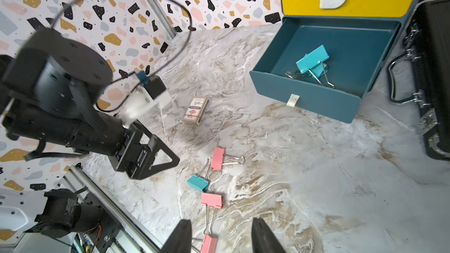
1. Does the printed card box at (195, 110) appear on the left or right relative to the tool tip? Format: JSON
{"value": "left"}
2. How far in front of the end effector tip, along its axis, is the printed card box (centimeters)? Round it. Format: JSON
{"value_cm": 41}
